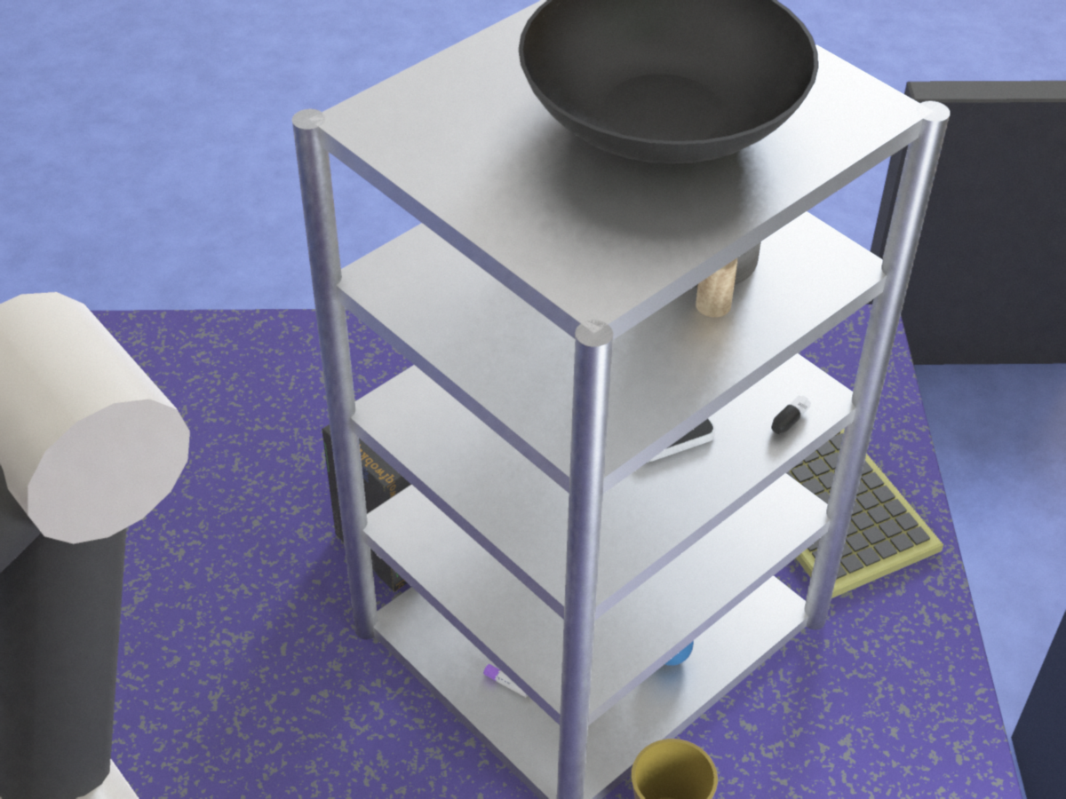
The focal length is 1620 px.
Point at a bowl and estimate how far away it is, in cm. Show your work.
Pixel: (669, 73)
Edge pixels: (528, 82), (815, 82)
Apparent span = 815 - 528 = 287 px
Physical span ≈ 18.0 cm
Distance = focal length × physical span / apparent span = 1620 × 18.0 / 287 = 101.6 cm
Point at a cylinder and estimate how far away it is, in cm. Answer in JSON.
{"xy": [717, 291], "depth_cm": 111.5}
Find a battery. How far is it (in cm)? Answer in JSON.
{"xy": [502, 678], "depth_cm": 141.4}
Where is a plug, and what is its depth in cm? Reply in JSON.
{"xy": [790, 415], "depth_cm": 124.3}
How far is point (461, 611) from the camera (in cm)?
130.3
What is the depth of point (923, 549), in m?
1.53
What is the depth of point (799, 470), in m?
1.59
